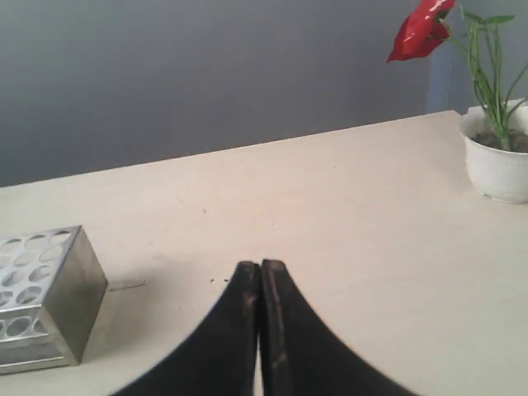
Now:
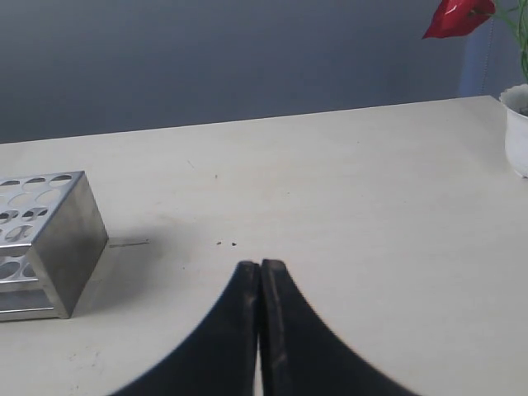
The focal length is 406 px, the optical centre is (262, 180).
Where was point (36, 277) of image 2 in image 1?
[47, 332]
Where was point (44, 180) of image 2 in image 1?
[44, 236]
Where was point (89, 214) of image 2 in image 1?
[89, 264]
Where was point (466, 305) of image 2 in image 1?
[433, 326]
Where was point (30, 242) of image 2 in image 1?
[40, 303]
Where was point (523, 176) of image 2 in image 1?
[484, 194]
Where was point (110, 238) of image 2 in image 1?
[109, 283]
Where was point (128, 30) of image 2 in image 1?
[109, 66]
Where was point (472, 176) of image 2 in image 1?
[438, 197]
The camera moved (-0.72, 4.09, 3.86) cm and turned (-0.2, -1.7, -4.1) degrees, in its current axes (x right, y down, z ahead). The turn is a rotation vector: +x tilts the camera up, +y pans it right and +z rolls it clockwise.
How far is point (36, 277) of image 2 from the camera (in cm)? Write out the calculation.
Same point in image 1: (47, 332)
Lens distortion: small
Corrected for the turn = (47, 332) rotated by (0.2, 1.7, 4.1) degrees = (52, 313)
Disparity in y = 313 - 277 = 36 px
Pixels from centre = 313 - 180 = 133 px
Depth = (focal length * move down - pixels from centre * move ahead) / disparity = (406 * 4.09 - 133 * 3.86) / 36 = (1660.54 - 513.38) / 36 = 1147.16 / 36 = 31.9 cm
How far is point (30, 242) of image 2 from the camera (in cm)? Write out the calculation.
Same point in image 1: (40, 303)
Lens distortion: small
Corrected for the turn = (40, 303) rotated by (0.2, 1.7, 4.1) degrees = (48, 284)
Disparity in y = 284 - 242 = 42 px
Pixels from centre = 284 - 180 = 104 px
Depth = (focal length * move down - pixels from centre * move ahead) / disparity = (406 * 4.09 - 104 * 3.86) / 42 = (1660.54 - 401.44) / 42 = 1259.1 / 42 = 30.0 cm
